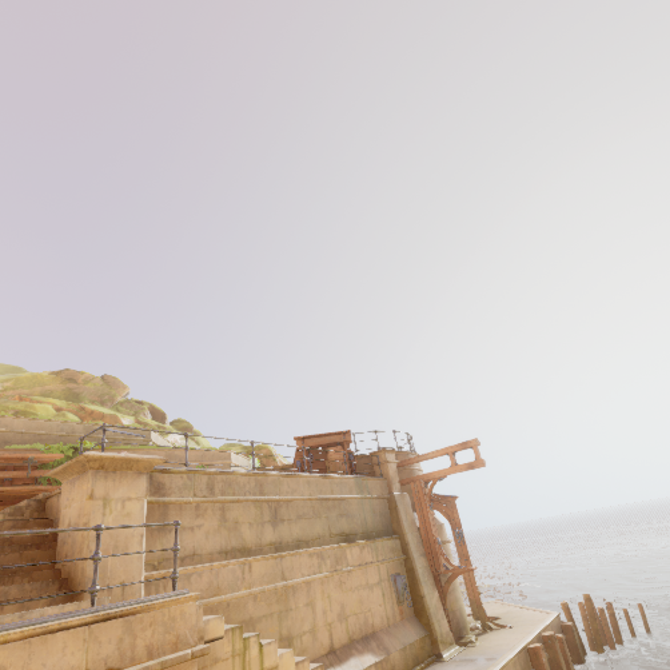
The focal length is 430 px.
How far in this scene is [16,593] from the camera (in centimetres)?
661

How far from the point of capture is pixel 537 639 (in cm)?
1425

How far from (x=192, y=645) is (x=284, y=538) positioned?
586 cm

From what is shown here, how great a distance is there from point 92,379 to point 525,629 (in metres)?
28.7

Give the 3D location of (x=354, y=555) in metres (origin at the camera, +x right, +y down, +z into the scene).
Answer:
(0.60, 7.01, 12.99)

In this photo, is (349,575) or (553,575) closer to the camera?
(349,575)

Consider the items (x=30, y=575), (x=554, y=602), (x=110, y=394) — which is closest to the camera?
(x=30, y=575)

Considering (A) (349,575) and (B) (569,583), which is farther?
(B) (569,583)

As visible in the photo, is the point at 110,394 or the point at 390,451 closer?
the point at 390,451

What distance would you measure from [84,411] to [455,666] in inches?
909

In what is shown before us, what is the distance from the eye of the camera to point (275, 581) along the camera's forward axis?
10.4 metres

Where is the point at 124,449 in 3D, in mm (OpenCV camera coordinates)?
(-8134, 4570, 16341)

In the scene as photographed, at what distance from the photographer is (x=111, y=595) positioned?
7186mm

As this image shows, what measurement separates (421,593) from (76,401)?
945 inches

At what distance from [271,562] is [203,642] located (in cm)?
482

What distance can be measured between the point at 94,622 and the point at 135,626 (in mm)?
549

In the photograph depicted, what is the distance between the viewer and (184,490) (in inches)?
384

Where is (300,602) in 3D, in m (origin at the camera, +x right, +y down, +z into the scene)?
(-0.88, 7.02, 10.72)

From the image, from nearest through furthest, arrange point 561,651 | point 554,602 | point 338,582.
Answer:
point 338,582, point 561,651, point 554,602

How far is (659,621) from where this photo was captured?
22389 millimetres

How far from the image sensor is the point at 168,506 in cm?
931

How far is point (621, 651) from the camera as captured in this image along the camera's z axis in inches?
656

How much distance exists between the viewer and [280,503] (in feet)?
38.8
